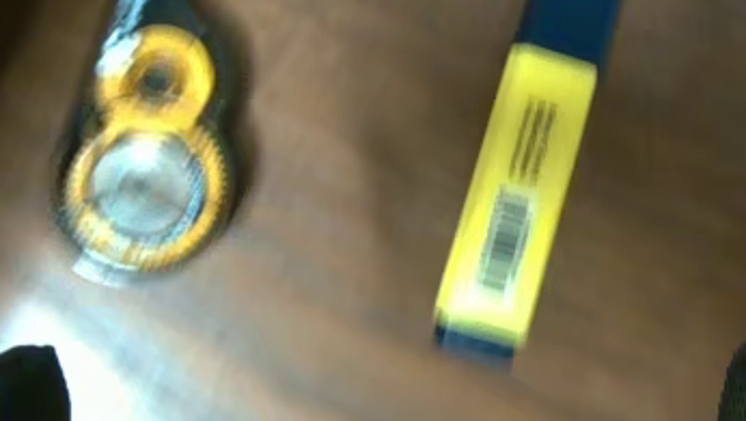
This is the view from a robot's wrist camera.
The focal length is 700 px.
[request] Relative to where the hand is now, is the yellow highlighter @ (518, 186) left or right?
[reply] Right.
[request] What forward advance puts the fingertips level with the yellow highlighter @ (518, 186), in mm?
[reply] Roughly 94 millimetres.
